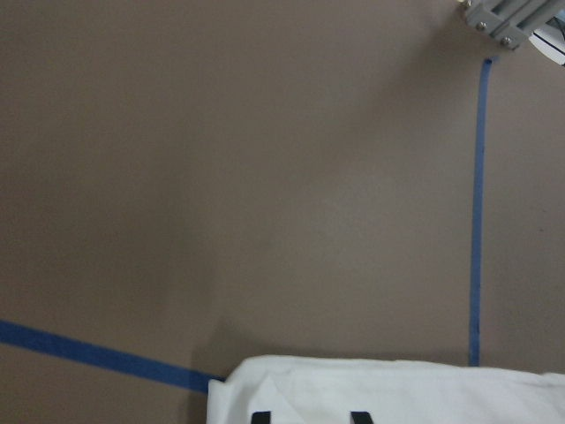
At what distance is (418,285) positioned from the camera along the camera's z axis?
0.993 feet

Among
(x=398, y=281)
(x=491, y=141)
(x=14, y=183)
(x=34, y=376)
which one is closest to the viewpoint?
(x=34, y=376)

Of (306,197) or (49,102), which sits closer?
(49,102)

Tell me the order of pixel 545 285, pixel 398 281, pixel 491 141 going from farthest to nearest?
pixel 491 141 > pixel 545 285 > pixel 398 281

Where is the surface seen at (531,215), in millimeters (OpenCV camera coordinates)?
(225, 1, 370)

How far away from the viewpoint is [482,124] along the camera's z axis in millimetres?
383

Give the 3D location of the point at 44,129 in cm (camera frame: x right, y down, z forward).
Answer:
(-14.1, -5.0, 24.2)

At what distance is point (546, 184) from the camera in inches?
15.38

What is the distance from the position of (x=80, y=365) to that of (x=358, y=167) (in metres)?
0.225

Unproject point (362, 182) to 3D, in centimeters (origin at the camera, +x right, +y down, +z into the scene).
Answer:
(6.1, -2.5, 31.4)

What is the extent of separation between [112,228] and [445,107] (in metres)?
0.298

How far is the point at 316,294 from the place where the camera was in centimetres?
27.2

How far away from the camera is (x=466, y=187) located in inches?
13.85

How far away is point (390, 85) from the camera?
0.355 meters

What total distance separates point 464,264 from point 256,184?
17.8cm

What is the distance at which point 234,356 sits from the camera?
0.242 metres

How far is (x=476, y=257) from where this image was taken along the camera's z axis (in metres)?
0.331

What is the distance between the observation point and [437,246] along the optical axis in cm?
32.1

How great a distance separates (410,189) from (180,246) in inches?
7.32

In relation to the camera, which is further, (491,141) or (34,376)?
(491,141)

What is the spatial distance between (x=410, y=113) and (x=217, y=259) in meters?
0.212

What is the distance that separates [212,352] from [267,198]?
0.106 meters
